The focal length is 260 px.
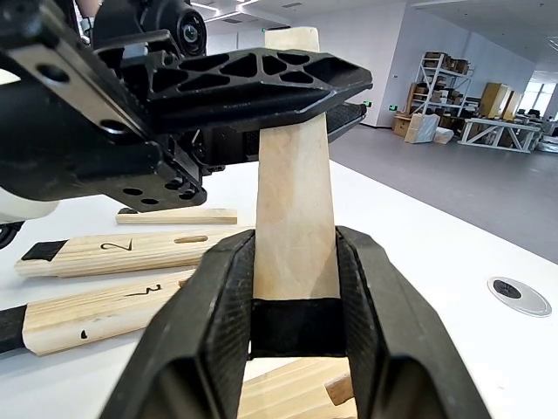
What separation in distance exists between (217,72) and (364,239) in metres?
0.075

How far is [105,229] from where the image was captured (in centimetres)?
32.4

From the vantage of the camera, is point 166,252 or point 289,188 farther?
point 166,252

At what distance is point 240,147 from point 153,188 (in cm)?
4.9

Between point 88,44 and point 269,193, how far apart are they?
0.064m

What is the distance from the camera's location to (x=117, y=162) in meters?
0.088

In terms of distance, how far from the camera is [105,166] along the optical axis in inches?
3.47

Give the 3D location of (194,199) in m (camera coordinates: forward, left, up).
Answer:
(0.113, 0.040, 0.010)

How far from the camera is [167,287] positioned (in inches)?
8.53

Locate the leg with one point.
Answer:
[292,201]

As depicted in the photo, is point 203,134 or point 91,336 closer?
point 203,134

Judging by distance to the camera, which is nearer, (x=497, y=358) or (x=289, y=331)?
(x=289, y=331)

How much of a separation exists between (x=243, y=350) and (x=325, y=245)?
0.042 m

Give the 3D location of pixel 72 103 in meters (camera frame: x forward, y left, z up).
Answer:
(0.071, 0.058, 0.032)

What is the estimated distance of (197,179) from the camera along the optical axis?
0.112 metres

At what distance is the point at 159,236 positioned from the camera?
0.277 metres

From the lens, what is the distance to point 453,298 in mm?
275

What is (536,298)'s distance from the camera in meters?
0.287
